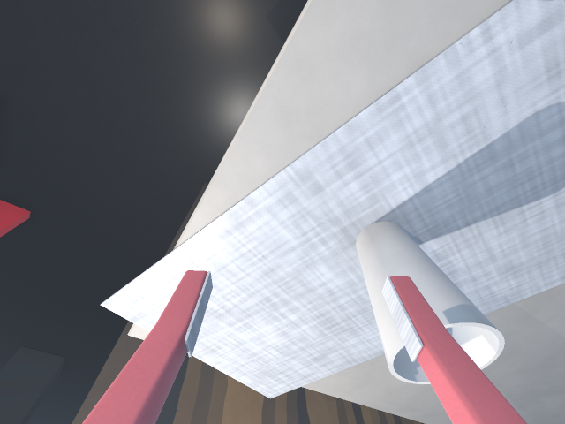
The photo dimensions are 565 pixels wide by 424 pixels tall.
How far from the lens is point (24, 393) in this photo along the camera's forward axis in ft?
5.279

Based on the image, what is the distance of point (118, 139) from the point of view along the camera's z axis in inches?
40.74

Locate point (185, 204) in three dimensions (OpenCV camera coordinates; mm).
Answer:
(-457, -36, 1202)

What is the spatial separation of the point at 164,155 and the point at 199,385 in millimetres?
873

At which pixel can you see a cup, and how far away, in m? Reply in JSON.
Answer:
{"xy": [442, 295], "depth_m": 0.153}

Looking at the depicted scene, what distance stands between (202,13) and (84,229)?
1.118m

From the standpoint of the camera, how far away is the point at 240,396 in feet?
1.842

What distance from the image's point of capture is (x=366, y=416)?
27.70 inches

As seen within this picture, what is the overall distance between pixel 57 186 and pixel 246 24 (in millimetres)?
1067

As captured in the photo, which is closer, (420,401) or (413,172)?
(413,172)

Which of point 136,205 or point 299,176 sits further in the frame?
point 136,205

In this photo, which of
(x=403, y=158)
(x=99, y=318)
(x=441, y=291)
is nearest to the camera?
(x=441, y=291)

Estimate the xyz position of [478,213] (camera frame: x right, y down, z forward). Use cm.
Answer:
(18.0, 0.1, 23.3)

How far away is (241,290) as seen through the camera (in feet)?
0.916

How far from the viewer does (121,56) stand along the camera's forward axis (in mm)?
886

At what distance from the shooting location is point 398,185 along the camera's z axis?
21.6cm

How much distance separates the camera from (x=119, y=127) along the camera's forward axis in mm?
1011

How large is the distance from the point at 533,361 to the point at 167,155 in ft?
3.937
